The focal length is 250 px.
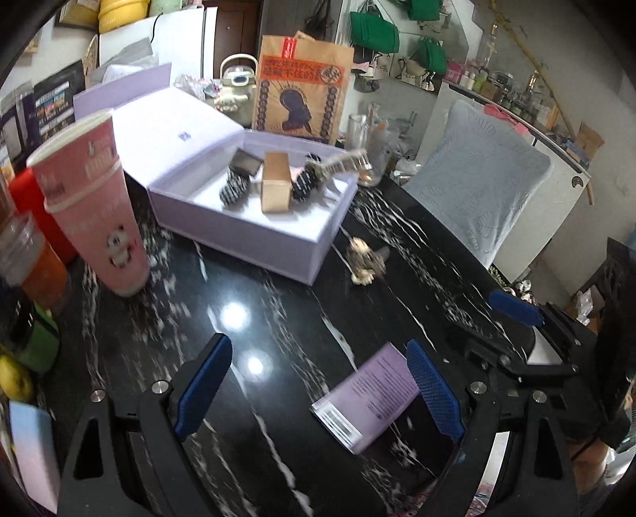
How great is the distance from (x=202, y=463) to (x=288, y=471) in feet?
0.219

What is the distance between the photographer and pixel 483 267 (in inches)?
12.28

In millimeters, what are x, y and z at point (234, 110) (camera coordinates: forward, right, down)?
(458, -192, -370)

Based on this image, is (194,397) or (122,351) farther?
(122,351)

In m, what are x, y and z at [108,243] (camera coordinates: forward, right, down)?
(0.150, -0.177, -0.022)

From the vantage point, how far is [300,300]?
0.236m

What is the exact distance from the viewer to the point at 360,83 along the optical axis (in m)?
1.624

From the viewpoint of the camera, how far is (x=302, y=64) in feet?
0.944

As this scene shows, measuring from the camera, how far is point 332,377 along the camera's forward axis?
19.1 cm

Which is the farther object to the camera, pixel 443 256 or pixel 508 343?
pixel 443 256

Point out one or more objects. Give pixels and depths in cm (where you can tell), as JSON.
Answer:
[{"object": "brown paper bag", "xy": [301, 85], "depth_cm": 31.9}, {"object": "flat lilac packet", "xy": [367, 395], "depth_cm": 16.9}, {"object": "gold carton", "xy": [275, 182], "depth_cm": 27.7}, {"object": "open lilac box", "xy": [254, 232], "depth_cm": 22.3}, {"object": "small beige figurine", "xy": [363, 265], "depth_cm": 24.7}, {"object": "pink panda cup", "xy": [97, 206]}]

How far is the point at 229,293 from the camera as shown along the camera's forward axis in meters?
0.229

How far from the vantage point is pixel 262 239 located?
226mm

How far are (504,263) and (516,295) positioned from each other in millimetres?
232

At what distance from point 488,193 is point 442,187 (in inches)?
6.93

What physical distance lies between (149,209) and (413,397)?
15.76 inches

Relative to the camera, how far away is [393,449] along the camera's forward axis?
15.3cm

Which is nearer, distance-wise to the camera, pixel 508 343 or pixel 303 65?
pixel 508 343
